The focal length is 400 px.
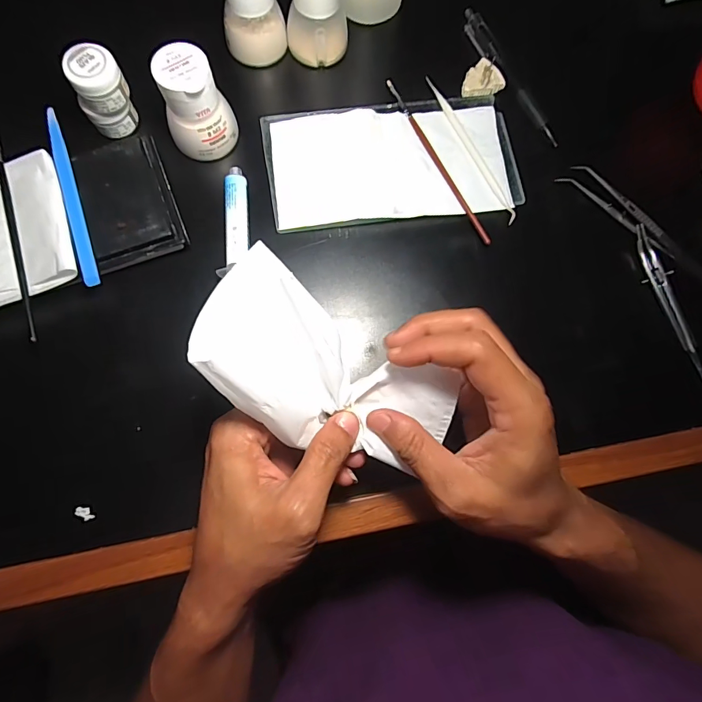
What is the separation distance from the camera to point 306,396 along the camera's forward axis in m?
0.220

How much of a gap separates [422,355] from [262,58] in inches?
11.83

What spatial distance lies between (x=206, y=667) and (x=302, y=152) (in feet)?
1.127

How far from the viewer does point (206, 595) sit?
20.4cm

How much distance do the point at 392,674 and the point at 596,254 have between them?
1.166 feet

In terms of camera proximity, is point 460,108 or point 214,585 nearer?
point 214,585

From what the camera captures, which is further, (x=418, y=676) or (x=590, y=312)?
(x=590, y=312)

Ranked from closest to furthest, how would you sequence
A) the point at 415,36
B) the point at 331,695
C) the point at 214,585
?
the point at 214,585, the point at 331,695, the point at 415,36

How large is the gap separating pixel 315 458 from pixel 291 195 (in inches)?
8.10

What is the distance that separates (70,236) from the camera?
0.275 meters

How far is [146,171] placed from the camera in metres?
0.296

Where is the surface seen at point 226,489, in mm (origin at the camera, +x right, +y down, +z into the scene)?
(-64, 71, 206)

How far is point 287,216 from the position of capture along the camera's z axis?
12.20 inches

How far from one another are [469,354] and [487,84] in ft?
0.888

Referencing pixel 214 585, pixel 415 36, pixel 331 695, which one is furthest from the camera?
pixel 415 36

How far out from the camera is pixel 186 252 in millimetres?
303

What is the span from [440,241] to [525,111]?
137 millimetres

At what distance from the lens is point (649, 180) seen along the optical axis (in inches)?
18.32

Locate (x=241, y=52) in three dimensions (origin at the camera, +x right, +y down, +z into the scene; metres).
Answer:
(-0.091, -0.246, 0.332)

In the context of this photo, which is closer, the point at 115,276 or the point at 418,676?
the point at 418,676

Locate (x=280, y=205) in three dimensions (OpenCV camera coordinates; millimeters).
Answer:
(-54, -112, 311)

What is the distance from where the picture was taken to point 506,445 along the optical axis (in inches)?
8.05

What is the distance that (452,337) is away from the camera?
8.11 inches
